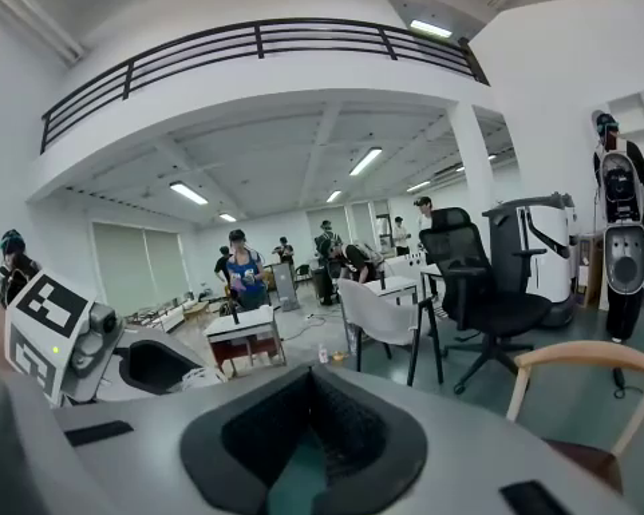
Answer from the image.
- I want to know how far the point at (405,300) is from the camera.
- The point at (405,300) is at a depth of 7.5 feet.
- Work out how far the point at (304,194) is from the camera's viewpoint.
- Looking through the camera, the point at (304,194) is about 16.1 feet away.
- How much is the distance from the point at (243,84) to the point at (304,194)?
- Measured in 3D, the distance from the point at (243,84) to the point at (304,194) is 11.6 feet.
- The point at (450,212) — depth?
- The point at (450,212) lies at roughly 4.5 feet from the camera.
